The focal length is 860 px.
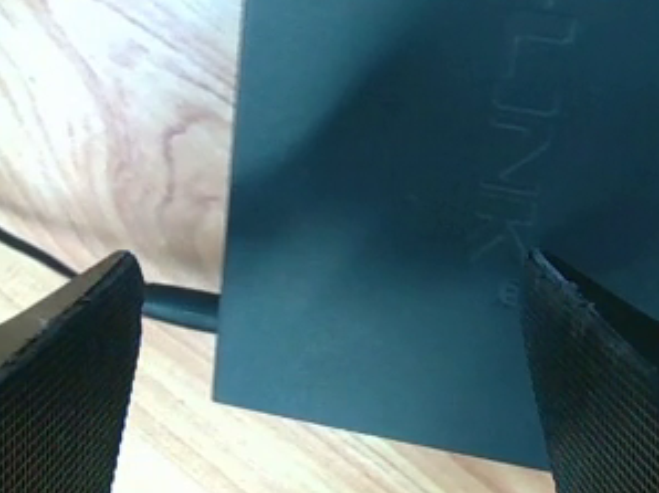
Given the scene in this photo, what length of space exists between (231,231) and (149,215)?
39 millimetres

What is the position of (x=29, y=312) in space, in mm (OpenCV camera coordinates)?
(-40, 9, 115)

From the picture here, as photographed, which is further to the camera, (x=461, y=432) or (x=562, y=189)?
(x=461, y=432)

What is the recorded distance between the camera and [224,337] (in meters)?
0.17

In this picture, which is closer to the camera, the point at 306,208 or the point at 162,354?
the point at 306,208

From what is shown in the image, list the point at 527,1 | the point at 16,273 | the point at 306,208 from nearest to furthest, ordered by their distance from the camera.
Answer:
1. the point at 527,1
2. the point at 306,208
3. the point at 16,273

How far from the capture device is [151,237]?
0.19m

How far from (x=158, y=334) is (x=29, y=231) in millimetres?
38

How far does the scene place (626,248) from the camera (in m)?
0.14

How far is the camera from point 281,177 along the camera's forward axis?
5.98 inches

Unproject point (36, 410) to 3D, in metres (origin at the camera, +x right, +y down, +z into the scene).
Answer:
(-0.034, 0.019, 0.101)

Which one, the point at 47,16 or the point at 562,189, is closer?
the point at 562,189

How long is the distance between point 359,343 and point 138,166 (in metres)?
0.06

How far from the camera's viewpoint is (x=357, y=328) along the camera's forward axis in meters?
0.16

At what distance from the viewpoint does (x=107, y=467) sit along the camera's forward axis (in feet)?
0.43

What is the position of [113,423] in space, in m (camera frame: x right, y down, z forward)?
(-0.033, 0.027, 0.134)

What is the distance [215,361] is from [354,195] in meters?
0.04

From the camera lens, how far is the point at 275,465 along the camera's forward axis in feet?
0.69

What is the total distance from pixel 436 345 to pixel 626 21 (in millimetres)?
66

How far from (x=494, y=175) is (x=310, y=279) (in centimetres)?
3.9

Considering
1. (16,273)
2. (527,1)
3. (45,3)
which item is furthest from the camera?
(16,273)

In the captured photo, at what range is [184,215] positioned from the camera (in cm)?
18.8

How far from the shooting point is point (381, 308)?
0.16m
